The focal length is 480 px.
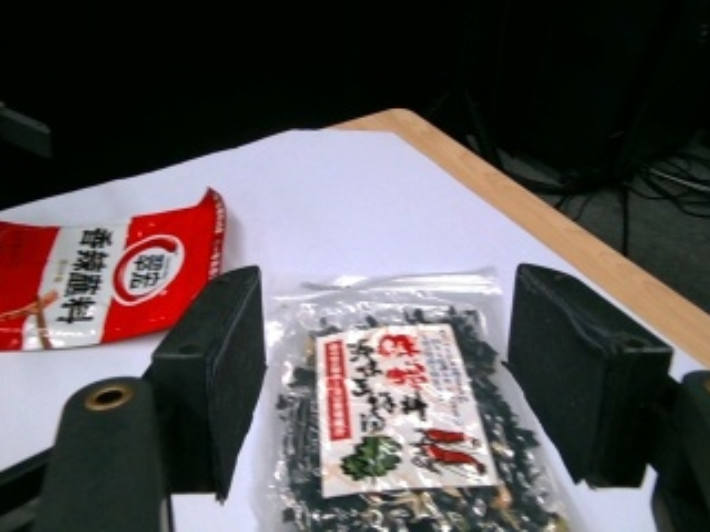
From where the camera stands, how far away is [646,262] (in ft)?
4.684

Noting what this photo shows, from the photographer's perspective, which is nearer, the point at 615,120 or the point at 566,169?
the point at 615,120

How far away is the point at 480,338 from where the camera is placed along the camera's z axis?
356mm

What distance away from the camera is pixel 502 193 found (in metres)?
0.545

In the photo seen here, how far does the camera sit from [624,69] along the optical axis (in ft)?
4.428

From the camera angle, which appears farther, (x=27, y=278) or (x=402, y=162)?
(x=402, y=162)

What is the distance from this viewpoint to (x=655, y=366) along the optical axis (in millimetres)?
67

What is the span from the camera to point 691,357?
1.215ft

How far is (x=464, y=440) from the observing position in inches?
11.43

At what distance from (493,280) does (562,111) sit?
134.6 centimetres

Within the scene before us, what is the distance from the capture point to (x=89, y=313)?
15.19 inches

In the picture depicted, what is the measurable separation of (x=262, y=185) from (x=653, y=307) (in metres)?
0.392

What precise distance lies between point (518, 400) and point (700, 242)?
1520 mm

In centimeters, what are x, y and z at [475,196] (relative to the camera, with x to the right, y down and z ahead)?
(12.8, -7.4, 51.3)

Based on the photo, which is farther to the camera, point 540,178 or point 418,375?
point 540,178

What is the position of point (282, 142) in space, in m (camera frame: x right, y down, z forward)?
(-0.088, -0.150, 0.587)

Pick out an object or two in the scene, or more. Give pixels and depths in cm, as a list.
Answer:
- seaweed packet (400,424): 29.6 cm

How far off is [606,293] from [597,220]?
1.283 meters
